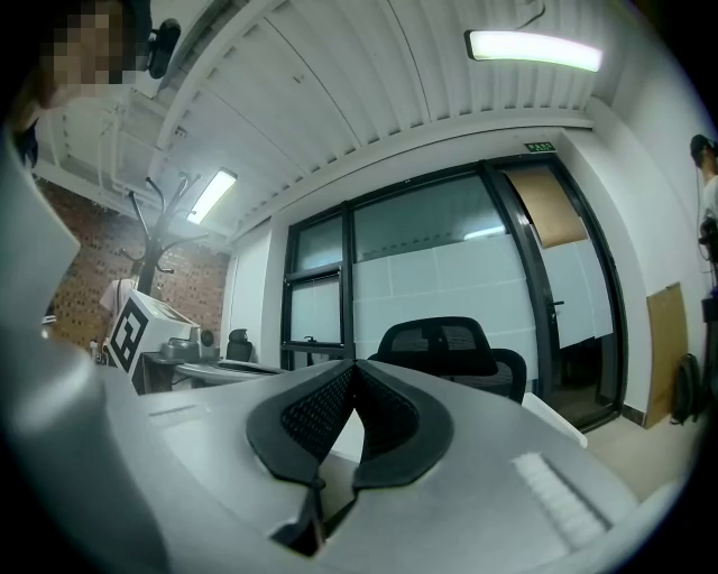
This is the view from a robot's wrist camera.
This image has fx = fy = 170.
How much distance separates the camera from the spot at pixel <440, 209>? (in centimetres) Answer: Close to 153.4 cm.
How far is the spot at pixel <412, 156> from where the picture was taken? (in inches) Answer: Roughly 54.7 in from the viewpoint.
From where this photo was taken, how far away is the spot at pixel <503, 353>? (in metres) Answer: The camera is 0.368 m from the spot at pixel <503, 353>.
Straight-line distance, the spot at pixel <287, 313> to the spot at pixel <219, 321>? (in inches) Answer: About 58.7 in.
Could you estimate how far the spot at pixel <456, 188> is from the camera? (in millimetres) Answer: Approximately 1503 mm.
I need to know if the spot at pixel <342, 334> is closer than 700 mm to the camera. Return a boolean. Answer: False
